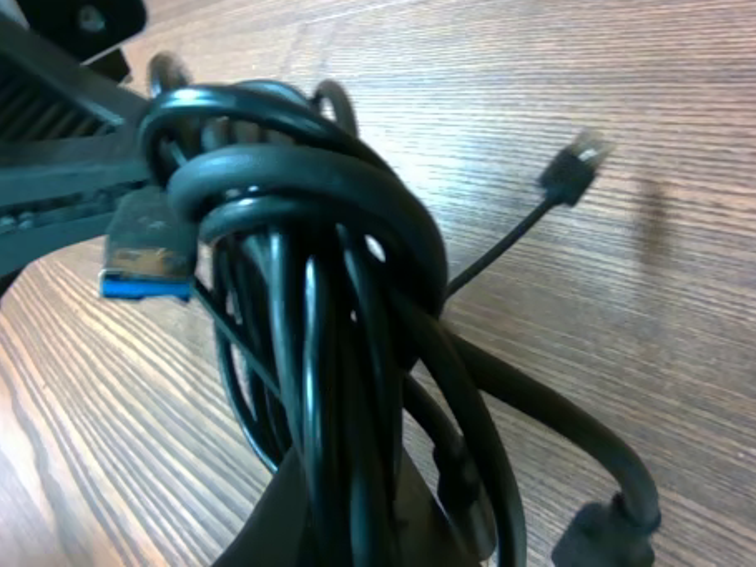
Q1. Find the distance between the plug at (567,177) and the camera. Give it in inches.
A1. Somewhere near 7.9 inches.

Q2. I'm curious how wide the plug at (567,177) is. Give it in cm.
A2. I'd say 1.6 centimetres.

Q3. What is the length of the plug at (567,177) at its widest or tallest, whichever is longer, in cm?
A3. Roughly 3.1 centimetres.

